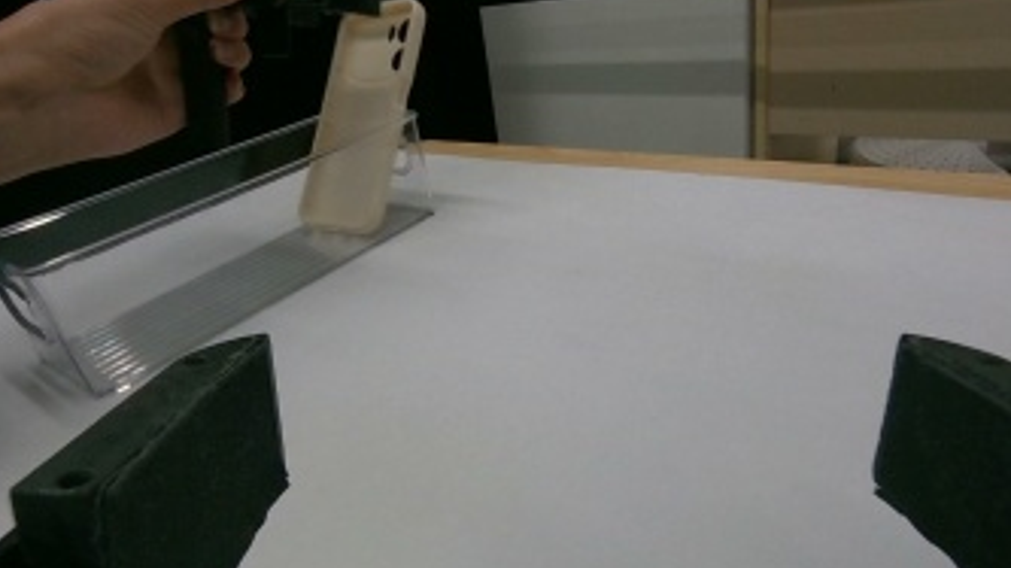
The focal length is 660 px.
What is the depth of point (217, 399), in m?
0.074
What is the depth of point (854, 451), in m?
0.219
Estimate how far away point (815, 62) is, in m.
1.359
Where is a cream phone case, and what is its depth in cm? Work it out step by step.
Position in the image: (377, 41)
Endpoints: (337, 229), (387, 0)
Size in the image = √((387 - 337)² + (229 - 0)²) = 234 px
Physical size ≈ 14.9 cm
Depth = focal length × physical size / size in the image = 660 × 14.9 / 234 = 42.0 cm
